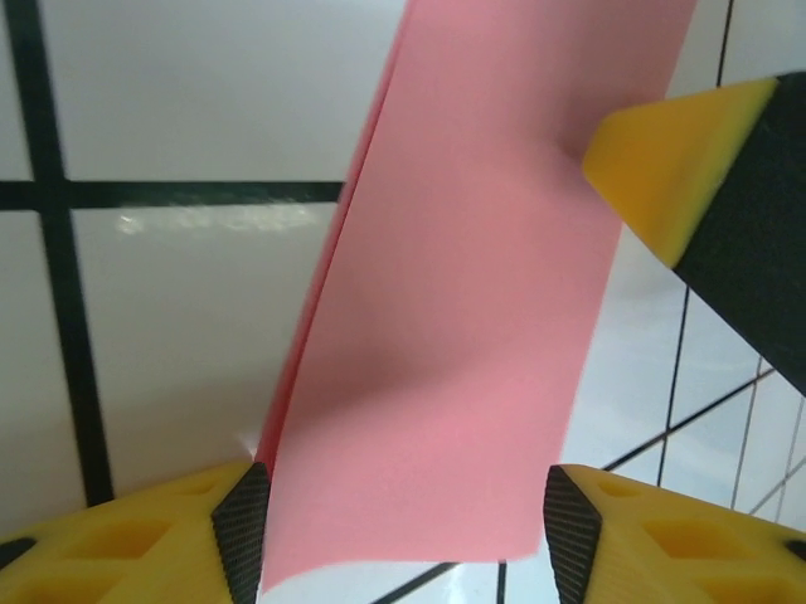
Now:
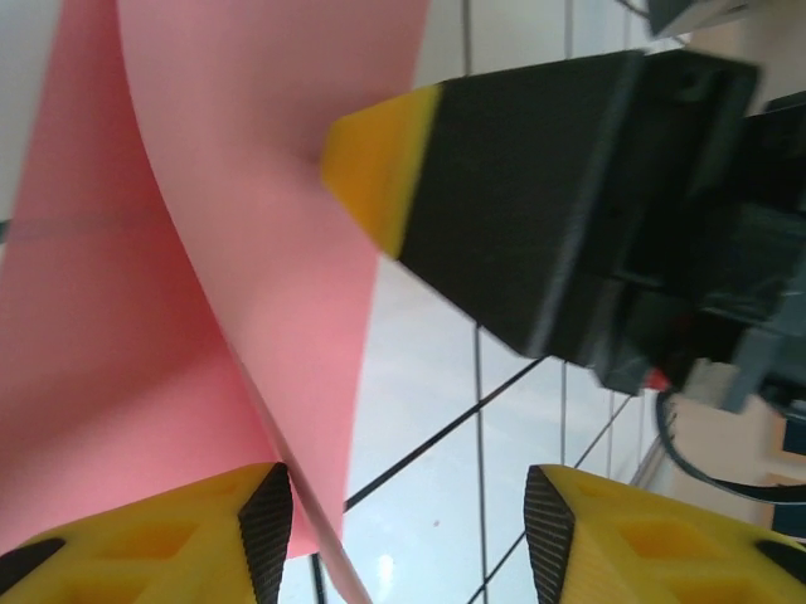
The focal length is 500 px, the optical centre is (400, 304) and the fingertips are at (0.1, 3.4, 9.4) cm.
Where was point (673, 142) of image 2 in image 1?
out of view
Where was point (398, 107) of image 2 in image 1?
[707, 102]
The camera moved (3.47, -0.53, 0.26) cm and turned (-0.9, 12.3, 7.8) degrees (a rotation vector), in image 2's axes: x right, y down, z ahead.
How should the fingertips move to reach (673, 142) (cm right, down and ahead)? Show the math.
In image 1: out of view, so can't triangulate
Estimated depth ≈ 9.4 cm
Right of the camera = (x - centre x) · depth / focal length = (673 - 400) · 9.4 / 500 = 5.1 cm
Down from the camera = (y - centre y) · depth / focal length = (142 - 304) · 9.4 / 500 = -3.0 cm
From the fingertips = (right, down, depth) - fingertips = (5.1, -3.0, 9.4) - (0.1, 3.4, 9.4) = (5.0, -6.4, 0.0) cm
If I closed now, would that point be between the fingertips? no
